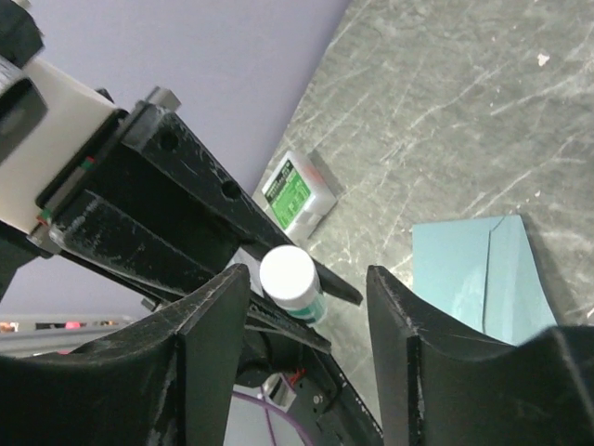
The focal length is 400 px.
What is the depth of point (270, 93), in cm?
66.1
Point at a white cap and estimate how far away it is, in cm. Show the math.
Pixel: (288, 269)
Edge pixels: (289, 245), (289, 308)
Size in pixels = 308 - 245 = 63 px
Real size: about 2.2 cm
Distance = focal length * real size / size in pixels = 400 * 2.2 / 63 = 14.0 cm
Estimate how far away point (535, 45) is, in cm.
40.7
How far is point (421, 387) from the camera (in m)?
0.068
